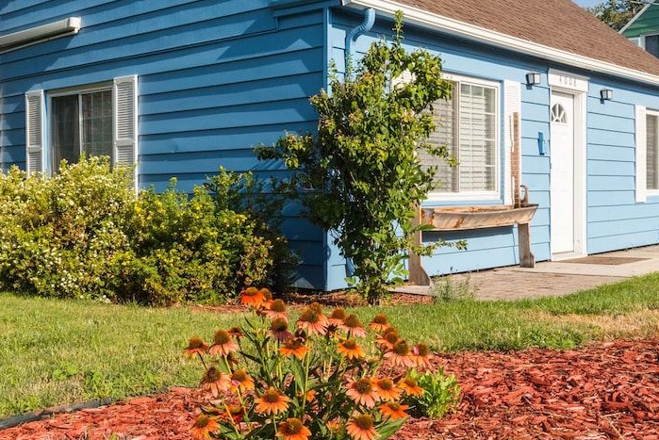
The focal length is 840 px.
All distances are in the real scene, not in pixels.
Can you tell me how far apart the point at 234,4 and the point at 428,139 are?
2.63 metres

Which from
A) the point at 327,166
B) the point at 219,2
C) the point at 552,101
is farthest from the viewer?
the point at 552,101

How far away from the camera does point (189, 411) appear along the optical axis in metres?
4.06

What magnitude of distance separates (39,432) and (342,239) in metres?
4.55

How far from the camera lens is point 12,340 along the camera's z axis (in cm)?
585

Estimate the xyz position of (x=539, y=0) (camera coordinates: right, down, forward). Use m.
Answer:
(3.54, -3.72, 14.59)

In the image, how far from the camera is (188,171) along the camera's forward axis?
9.63 metres

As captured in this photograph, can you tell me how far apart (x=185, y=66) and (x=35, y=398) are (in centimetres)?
595

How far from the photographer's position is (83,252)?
28.1 feet

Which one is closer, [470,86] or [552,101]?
[470,86]

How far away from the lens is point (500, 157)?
35.0 feet

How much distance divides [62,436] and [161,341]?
207 centimetres

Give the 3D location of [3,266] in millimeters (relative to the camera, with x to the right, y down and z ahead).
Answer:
(-3514, 500, 8839)

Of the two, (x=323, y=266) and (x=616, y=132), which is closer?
(x=323, y=266)

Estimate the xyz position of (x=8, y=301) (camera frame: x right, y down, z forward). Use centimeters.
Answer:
(-310, 79, 795)

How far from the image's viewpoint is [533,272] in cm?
1060

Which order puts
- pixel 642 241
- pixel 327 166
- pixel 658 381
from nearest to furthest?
pixel 658 381 < pixel 327 166 < pixel 642 241

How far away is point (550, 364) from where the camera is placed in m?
4.97

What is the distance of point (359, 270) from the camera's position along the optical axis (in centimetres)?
787

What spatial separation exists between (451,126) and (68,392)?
21.3 ft

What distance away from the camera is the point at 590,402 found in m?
4.17

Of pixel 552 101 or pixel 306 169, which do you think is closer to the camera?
pixel 306 169

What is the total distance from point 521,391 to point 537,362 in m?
0.74
